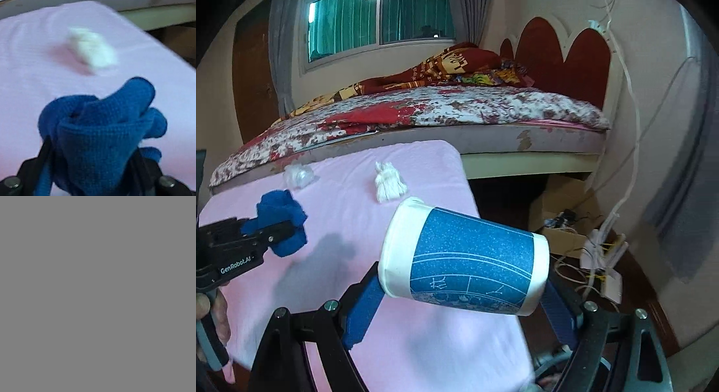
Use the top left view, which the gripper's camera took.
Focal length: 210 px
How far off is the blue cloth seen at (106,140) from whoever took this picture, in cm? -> Roughly 8.2 cm from the viewpoint.
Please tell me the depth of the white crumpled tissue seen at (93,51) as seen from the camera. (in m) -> Maybe 0.291 m.
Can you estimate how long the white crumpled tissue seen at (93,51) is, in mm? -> Maybe 78 mm.
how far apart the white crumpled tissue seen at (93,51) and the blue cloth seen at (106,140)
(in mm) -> The distance is about 222 mm.
